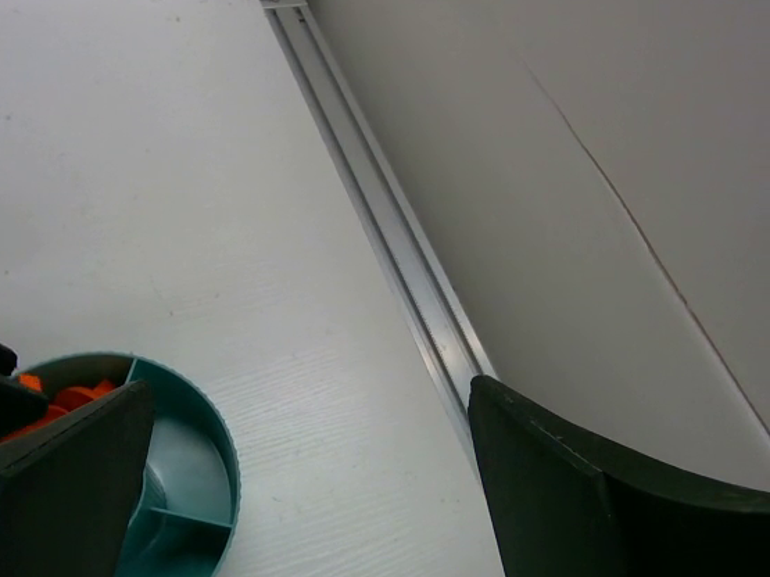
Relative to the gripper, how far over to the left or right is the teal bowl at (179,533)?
75mm left.

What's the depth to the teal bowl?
293mm.

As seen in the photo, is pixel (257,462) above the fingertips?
No.

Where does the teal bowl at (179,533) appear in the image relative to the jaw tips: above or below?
Below.

